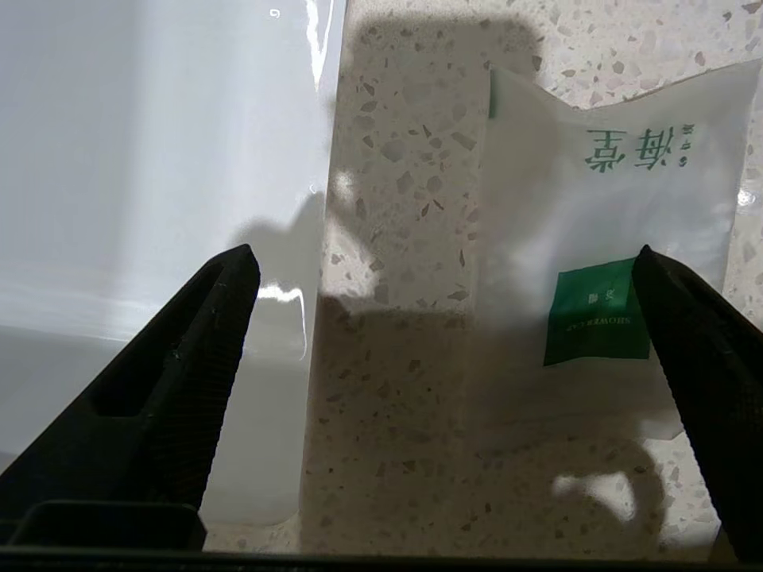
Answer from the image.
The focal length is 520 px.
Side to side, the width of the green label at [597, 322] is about 2.2 cm.
